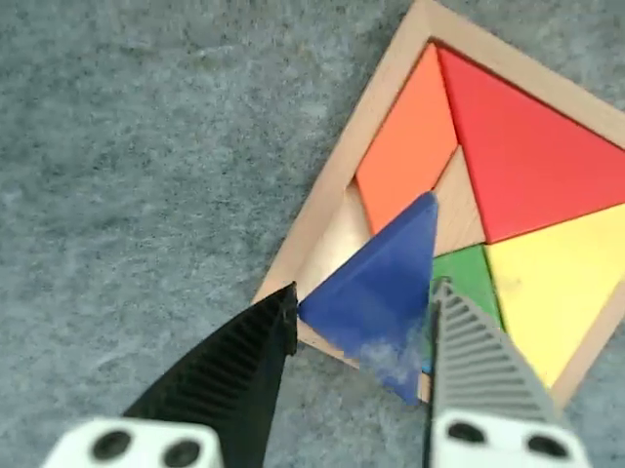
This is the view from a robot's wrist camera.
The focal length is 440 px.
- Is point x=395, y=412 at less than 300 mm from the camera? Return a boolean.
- true
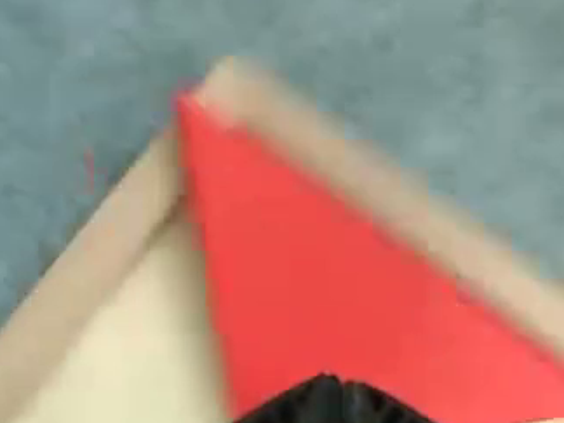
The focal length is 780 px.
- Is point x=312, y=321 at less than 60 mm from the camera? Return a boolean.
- false
